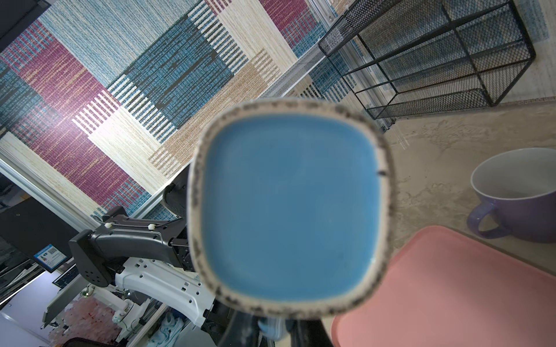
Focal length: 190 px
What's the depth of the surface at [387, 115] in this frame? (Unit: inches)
approx. 23.7 in

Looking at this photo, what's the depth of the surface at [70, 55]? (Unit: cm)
approx. 56.0 cm

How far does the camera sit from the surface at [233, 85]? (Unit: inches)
approx. 26.1 in

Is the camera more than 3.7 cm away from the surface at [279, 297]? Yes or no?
yes

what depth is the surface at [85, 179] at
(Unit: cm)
approx. 61.7 cm

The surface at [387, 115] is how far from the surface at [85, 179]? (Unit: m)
approx. 0.966 m

